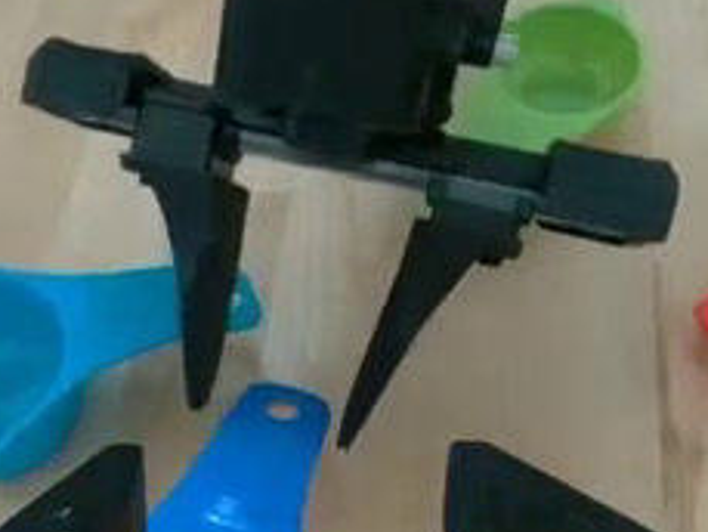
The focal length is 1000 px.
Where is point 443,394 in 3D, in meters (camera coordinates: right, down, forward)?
(0.031, 0.046, 0.365)

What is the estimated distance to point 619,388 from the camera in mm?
369

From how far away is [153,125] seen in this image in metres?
0.279

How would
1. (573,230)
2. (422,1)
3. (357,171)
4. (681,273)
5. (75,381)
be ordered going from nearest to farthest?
(422,1) < (573,230) < (357,171) < (75,381) < (681,273)

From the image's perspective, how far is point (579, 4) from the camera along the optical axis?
436 millimetres

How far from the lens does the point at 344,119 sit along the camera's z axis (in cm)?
25.3

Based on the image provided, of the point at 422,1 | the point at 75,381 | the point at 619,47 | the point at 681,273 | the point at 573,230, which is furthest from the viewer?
the point at 619,47

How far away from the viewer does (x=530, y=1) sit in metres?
0.492

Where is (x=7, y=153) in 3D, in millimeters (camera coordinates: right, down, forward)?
(-155, -51, 433)

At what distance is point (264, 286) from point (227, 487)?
12.3cm

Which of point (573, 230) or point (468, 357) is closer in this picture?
point (573, 230)

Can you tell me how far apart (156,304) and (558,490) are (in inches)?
10.27

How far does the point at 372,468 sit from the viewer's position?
1.141 feet

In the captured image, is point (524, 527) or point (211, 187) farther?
point (211, 187)

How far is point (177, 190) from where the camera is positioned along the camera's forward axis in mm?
282

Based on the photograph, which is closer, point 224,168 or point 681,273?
point 224,168

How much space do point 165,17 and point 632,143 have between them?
222 mm

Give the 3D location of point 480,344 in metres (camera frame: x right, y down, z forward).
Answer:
(0.045, 0.029, 0.378)

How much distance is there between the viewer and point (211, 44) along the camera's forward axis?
0.474 meters

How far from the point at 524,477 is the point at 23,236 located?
1.138ft

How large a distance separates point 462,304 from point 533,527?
304 millimetres

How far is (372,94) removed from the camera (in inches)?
9.72

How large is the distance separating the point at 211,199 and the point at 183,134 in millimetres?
20
